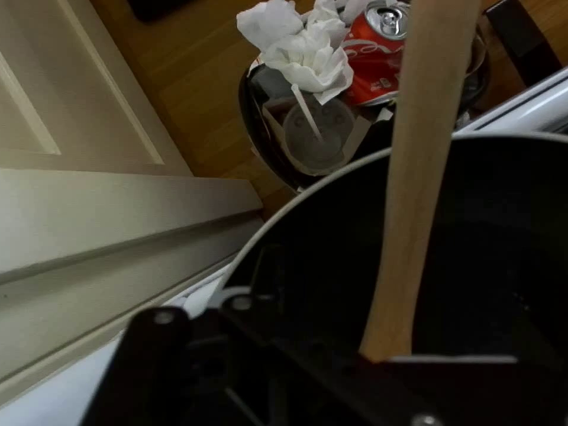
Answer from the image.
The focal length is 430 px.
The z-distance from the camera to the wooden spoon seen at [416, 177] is 157 millimetres.
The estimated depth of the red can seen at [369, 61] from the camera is 457 millimetres.
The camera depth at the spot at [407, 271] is 168 millimetres.
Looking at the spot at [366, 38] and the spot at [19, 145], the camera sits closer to the spot at [366, 38].
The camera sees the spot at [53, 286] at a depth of 380 millimetres.
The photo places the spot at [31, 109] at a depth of 714 millimetres.
